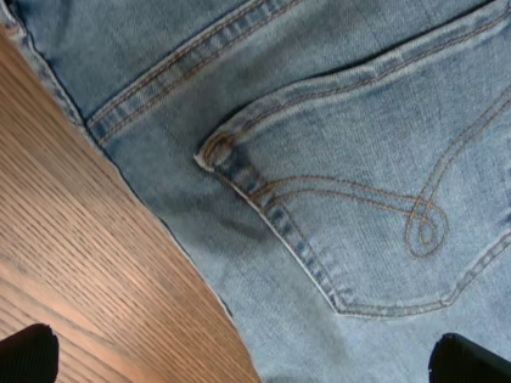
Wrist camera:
**Question:** How far left or right of the fingertips is the jeans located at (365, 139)? Roughly is fine. Use a full sentence.
**Answer:** The arm's lateral step to align the jaws with the jeans is 6 centimeters right.

**Question:** depth from camera for the jeans
Roughly is fine. Use a full sentence.
**Answer:** The z-distance from the camera to the jeans is 19 centimeters.

